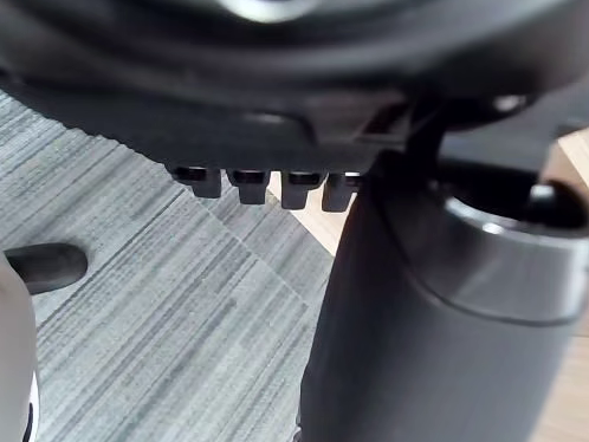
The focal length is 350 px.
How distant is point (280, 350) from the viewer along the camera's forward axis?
0.637 metres

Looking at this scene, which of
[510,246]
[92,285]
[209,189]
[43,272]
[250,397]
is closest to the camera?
[510,246]

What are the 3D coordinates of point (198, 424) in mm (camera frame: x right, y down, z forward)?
(-157, 331, 552)

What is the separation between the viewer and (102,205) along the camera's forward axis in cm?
54.3

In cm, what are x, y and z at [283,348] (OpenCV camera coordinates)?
(-2.2, 23.6, 64.0)

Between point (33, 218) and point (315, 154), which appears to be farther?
point (33, 218)

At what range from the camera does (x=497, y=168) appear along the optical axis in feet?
0.162

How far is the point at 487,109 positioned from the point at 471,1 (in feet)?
0.044

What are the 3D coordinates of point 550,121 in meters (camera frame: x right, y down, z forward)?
(0.034, -0.013, 0.048)

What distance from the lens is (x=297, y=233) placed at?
0.693 meters

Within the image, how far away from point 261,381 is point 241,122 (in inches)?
25.04

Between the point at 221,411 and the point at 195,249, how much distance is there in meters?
0.275

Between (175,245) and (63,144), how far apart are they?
8.95 inches

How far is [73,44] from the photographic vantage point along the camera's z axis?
46mm

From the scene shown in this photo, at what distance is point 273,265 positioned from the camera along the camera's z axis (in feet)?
2.160

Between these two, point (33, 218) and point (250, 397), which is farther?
point (250, 397)

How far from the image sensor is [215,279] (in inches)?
23.82

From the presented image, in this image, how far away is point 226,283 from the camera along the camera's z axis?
612mm

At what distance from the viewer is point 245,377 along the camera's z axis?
59.9 centimetres

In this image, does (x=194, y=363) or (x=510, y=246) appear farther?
(x=194, y=363)

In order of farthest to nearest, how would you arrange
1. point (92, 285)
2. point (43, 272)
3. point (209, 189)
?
point (92, 285)
point (43, 272)
point (209, 189)

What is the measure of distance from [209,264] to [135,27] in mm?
587

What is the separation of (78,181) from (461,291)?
23.88 inches
